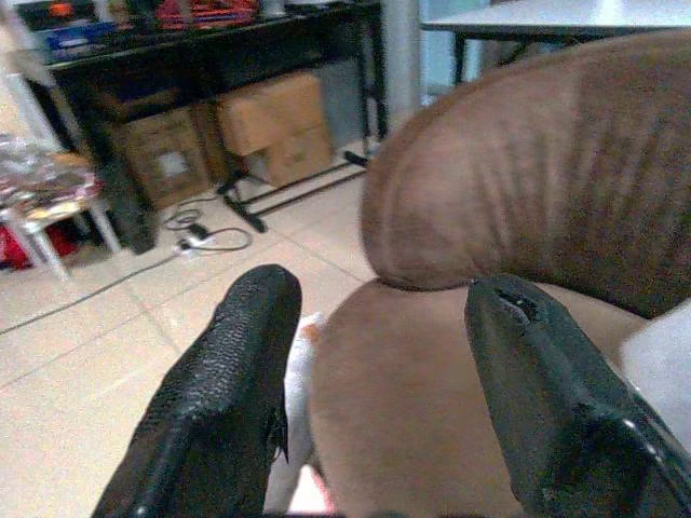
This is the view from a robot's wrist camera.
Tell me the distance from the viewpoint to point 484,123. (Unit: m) Roughly 0.671 m from the viewpoint.
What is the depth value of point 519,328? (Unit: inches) Around 3.0 in.
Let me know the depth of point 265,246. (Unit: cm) Approximately 160.0 cm.
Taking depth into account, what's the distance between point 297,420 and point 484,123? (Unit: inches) 20.5 in
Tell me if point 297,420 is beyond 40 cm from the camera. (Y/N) Y
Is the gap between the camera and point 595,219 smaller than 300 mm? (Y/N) N
